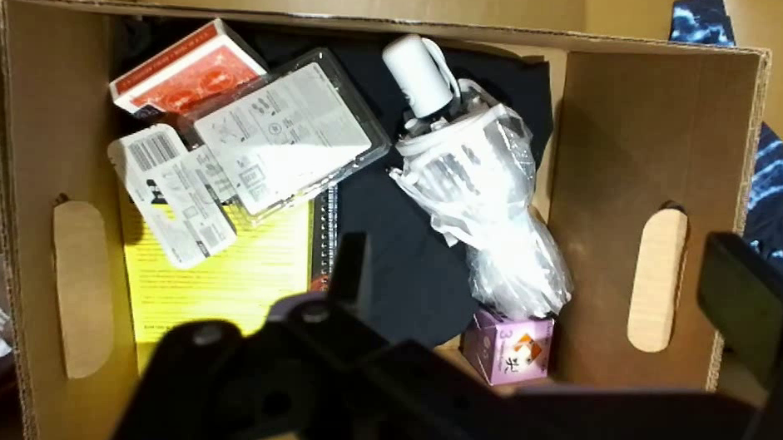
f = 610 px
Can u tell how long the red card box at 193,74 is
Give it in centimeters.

My estimate is 9.9 centimeters.

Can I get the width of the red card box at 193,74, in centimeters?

I'd estimate 4.9 centimeters.

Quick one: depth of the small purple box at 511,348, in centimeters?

I'd say 55.0 centimeters.

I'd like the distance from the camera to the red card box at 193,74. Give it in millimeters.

About 439 millimeters.

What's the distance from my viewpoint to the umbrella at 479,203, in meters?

About 0.502 meters from the camera.

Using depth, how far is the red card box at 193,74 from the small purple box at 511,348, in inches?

About 13.8 inches apart.

